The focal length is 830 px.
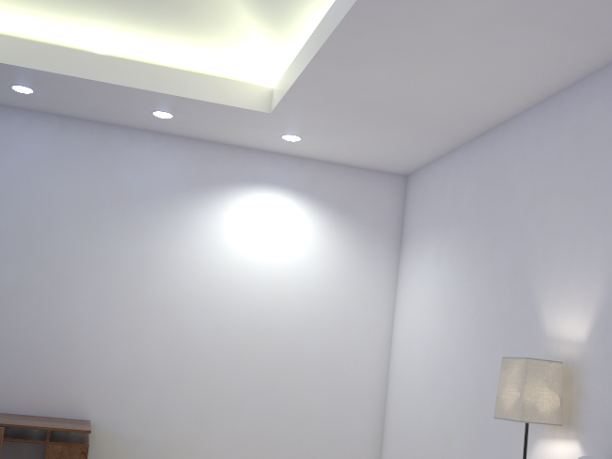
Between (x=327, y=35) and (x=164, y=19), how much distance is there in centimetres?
130

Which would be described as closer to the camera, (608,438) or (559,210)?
(608,438)

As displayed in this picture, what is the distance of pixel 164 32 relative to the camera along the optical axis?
475 cm

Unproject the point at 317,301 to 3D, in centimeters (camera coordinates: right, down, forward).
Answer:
(8, 49, 568)

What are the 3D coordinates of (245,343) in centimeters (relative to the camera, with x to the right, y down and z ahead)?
(-40, 76, 551)

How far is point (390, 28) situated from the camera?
3589 mm

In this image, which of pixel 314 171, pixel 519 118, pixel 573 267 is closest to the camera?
pixel 573 267

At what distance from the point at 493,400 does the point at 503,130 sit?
1.47 meters

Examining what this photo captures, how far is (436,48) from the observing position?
3.74 m

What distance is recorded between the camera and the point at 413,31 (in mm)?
3591

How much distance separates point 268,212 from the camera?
18.6ft

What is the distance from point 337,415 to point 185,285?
4.44 ft

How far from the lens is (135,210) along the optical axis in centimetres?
545

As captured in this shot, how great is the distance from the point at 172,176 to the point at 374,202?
1.41m

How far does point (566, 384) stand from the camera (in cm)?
359

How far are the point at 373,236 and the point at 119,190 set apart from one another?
175 cm

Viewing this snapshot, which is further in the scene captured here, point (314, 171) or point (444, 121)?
point (314, 171)

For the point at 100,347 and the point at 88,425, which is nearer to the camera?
the point at 88,425

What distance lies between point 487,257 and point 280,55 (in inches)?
64.2

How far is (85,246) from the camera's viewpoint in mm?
5340

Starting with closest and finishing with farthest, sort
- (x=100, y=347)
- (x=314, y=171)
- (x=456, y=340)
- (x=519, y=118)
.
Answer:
(x=519, y=118) → (x=456, y=340) → (x=100, y=347) → (x=314, y=171)

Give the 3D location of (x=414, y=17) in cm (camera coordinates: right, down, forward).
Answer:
(44, -86, 346)

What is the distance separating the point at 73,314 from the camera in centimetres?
526
